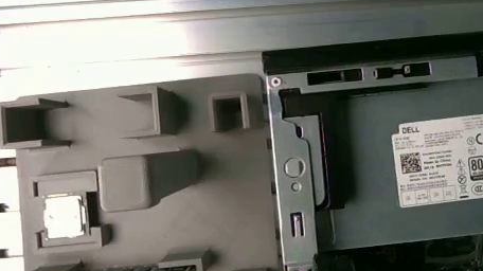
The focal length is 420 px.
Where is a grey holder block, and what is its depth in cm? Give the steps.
Location: (23, 127)
Edges: (31, 98), (35, 148)
Size in the image = √((35 - 31)² + (148 - 98)²) = 50 px
Real size ≈ 4.0 cm
Depth = focal length × real size / size in the image = 420 × 4.0 / 50 = 33.6 cm
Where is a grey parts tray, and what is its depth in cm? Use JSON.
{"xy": [148, 200], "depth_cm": 22.5}
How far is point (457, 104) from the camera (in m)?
0.215
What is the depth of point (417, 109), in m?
0.215
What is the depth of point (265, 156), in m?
0.368
